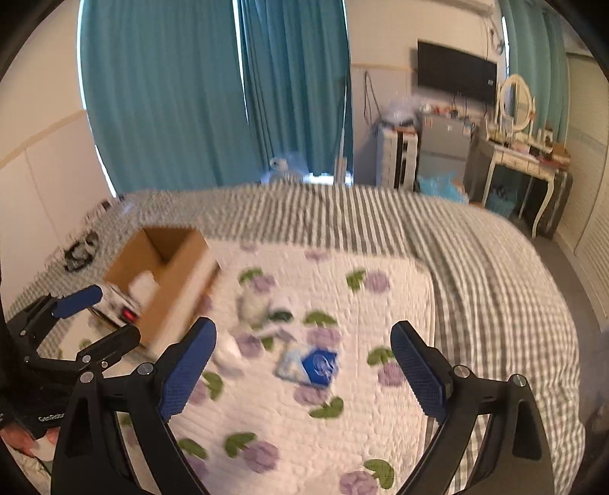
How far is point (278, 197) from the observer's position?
59.0cm

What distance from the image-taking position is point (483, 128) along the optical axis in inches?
50.70

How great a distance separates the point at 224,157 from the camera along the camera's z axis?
5.414 ft

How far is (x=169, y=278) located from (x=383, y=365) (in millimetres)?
332

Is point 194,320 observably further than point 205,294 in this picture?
No

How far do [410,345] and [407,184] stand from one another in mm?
1767

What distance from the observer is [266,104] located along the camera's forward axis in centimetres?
183.4

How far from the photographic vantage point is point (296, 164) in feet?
6.676

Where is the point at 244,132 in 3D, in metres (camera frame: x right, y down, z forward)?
(-0.528, -1.102, 1.852)

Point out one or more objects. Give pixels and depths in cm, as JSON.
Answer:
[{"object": "blue packet", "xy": [314, 367], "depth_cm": 28.5}, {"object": "box", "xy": [171, 274], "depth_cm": 30.8}]

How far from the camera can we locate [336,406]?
0.261 meters

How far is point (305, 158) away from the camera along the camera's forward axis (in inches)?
84.36

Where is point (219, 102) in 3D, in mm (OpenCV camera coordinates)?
(-635, -1151, 1418)

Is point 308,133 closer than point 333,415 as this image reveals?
No

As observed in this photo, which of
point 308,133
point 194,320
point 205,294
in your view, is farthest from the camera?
point 308,133

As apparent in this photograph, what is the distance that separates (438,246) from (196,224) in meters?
0.571

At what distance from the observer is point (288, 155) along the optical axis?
6.951 feet

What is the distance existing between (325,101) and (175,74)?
4.219 feet
